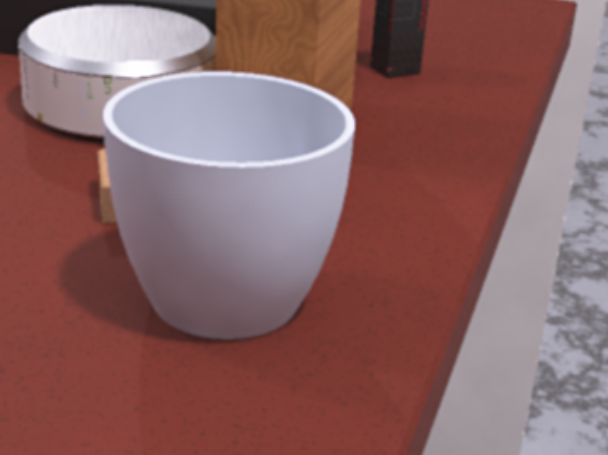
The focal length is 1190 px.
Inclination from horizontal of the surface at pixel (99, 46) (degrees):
0
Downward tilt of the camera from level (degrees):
27
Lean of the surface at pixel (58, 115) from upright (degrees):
0
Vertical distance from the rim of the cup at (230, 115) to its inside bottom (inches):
2.3
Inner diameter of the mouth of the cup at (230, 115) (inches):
2.8
